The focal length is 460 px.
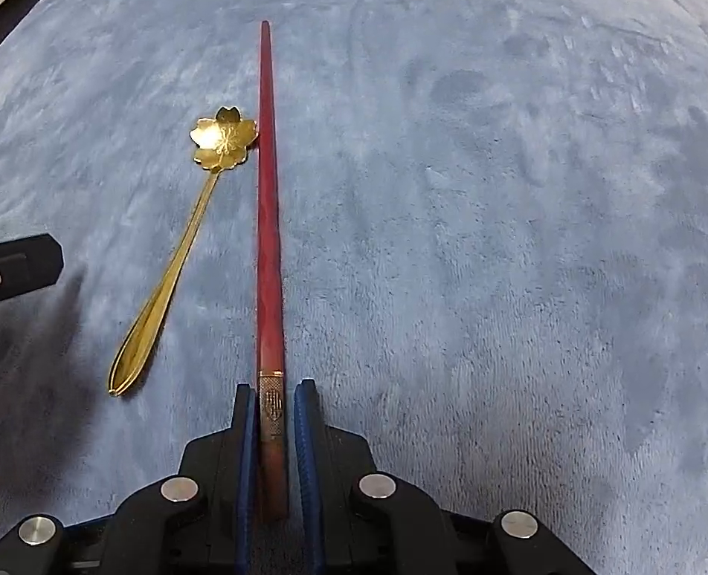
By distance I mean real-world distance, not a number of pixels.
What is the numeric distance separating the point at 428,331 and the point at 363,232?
4.0 centimetres

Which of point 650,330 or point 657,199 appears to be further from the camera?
point 657,199

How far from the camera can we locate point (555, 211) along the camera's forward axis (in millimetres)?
145

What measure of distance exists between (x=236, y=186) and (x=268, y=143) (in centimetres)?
2.3

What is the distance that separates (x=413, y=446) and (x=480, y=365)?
0.094 feet

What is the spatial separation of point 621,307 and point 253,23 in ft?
0.756

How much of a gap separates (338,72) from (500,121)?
7.6 centimetres

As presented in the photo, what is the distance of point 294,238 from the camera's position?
15.0 centimetres

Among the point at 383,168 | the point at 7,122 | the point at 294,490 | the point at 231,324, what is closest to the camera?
the point at 294,490

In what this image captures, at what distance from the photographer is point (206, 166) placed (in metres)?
0.169

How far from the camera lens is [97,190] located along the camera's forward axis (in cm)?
17.5

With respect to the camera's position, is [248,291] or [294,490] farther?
[248,291]

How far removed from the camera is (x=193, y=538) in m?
0.064

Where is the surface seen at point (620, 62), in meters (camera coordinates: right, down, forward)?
(0.139, -0.110, 0.183)

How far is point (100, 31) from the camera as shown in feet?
0.860

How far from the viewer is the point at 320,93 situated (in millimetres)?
187

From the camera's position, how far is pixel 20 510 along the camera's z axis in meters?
0.110

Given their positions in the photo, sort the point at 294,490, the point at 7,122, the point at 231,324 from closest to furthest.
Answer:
the point at 294,490 → the point at 231,324 → the point at 7,122

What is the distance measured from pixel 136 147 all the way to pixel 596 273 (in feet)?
0.628

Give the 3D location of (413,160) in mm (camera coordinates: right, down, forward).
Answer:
(22, -46, 162)

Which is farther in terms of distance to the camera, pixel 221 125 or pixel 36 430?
pixel 221 125

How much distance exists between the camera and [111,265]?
15.3 centimetres

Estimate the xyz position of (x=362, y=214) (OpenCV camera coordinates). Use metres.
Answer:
(0.003, -0.024, 0.152)
